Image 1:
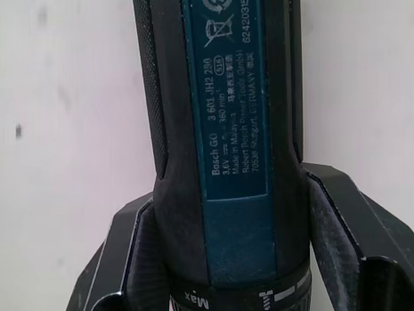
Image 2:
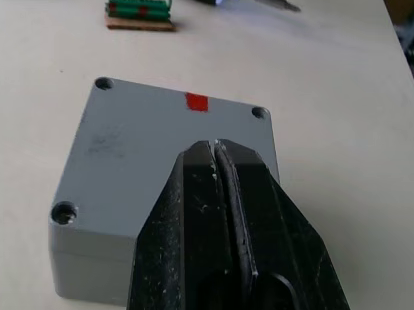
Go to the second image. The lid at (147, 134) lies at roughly 14.9 cm from the camera.
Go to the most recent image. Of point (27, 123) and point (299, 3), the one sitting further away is point (299, 3).
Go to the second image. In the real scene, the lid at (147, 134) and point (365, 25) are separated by 30.5 cm, point to point.
